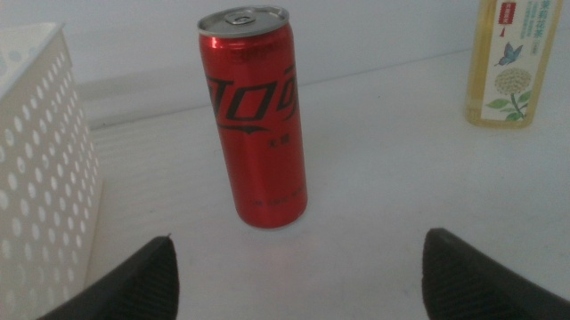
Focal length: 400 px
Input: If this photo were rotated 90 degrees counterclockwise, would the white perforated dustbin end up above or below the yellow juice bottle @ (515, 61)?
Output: Below.
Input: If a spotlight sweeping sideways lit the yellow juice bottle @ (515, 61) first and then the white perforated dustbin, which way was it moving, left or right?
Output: Left.
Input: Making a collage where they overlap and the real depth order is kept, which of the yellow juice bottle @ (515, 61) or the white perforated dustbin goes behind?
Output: The yellow juice bottle.
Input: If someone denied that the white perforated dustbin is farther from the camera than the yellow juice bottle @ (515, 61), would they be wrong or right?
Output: Right.
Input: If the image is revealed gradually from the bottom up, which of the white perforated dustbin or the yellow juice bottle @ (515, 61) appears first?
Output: The white perforated dustbin.
